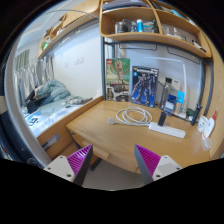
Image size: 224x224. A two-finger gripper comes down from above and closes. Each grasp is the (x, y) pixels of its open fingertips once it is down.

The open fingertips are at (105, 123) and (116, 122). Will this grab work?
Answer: Yes

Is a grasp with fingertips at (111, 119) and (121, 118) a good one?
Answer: No

